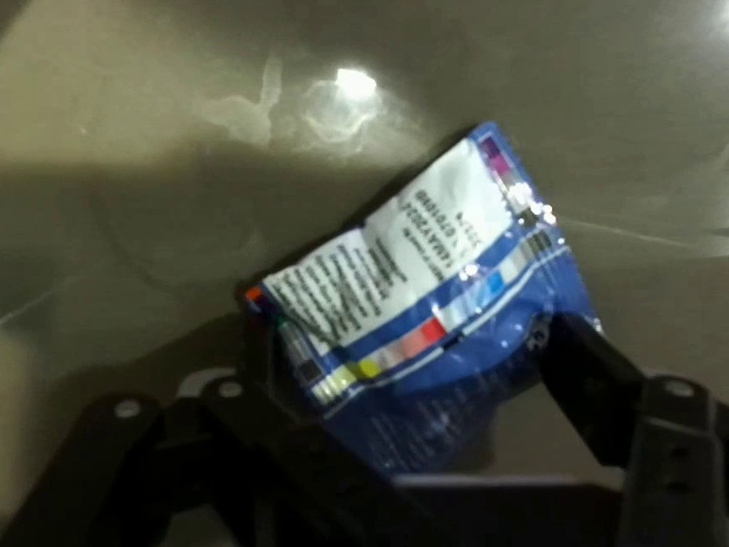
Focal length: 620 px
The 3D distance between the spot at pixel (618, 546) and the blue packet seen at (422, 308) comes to 3.4 inches.
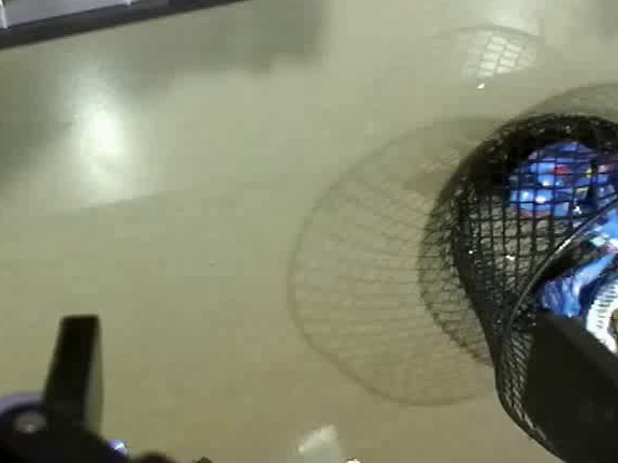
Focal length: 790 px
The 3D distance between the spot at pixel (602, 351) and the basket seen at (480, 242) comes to 13.1 inches.
